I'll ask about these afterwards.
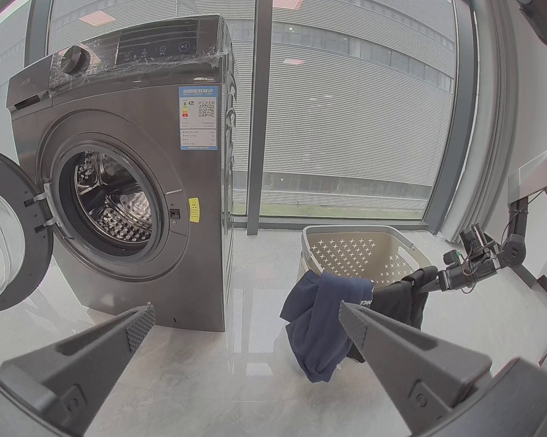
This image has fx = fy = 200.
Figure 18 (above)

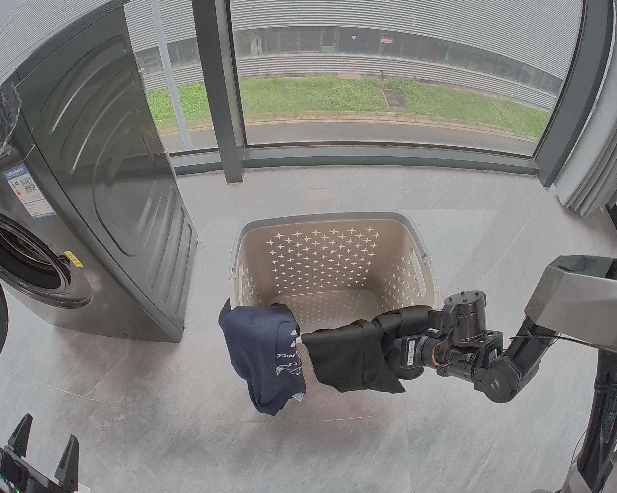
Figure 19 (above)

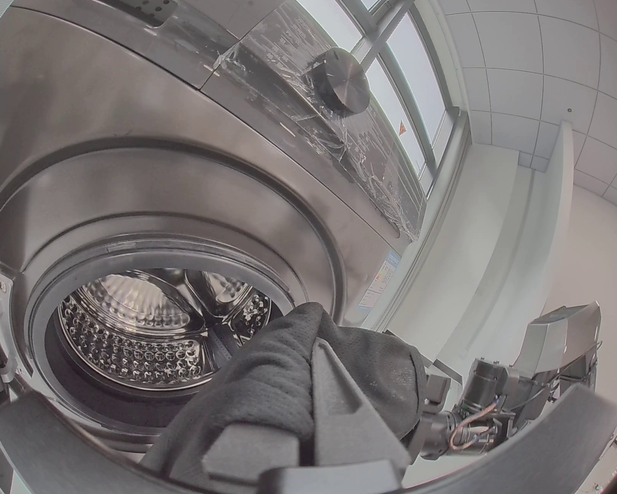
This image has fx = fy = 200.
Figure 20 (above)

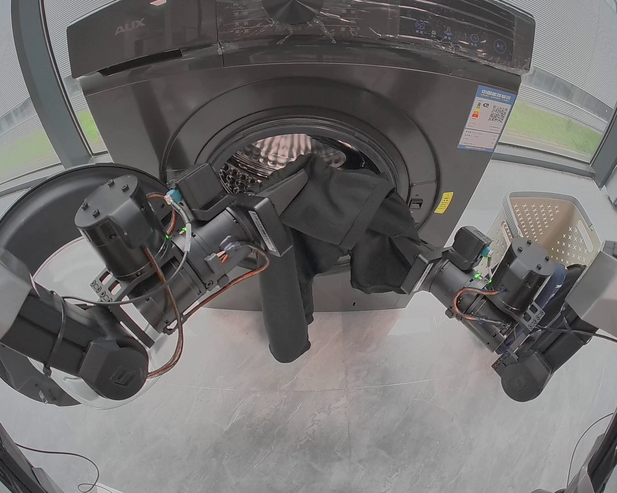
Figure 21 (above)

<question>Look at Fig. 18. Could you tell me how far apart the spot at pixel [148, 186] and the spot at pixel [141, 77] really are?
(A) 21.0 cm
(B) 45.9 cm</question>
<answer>A</answer>
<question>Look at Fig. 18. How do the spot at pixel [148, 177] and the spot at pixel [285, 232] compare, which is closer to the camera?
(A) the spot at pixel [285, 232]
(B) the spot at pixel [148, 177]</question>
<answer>B</answer>
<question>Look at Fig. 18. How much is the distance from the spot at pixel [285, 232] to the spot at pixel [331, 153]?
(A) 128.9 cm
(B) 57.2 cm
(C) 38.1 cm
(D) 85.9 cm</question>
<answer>B</answer>
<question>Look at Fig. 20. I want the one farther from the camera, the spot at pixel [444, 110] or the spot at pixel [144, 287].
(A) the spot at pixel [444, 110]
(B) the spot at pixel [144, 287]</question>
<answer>A</answer>
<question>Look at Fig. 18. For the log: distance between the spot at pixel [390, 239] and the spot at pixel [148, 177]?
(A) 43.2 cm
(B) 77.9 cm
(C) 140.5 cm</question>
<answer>B</answer>
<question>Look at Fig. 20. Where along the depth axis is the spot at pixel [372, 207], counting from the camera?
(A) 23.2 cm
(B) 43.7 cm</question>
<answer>A</answer>
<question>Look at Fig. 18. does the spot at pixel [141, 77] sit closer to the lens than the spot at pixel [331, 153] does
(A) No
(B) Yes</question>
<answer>B</answer>
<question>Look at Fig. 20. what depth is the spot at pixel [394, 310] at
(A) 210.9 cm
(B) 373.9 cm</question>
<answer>A</answer>
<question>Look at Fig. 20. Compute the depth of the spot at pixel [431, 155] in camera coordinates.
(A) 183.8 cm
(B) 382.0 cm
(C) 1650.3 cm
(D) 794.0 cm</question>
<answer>A</answer>
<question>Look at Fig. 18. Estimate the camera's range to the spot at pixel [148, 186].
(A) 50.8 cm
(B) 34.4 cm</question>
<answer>B</answer>
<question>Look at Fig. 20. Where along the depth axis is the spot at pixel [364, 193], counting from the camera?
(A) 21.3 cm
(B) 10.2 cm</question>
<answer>A</answer>
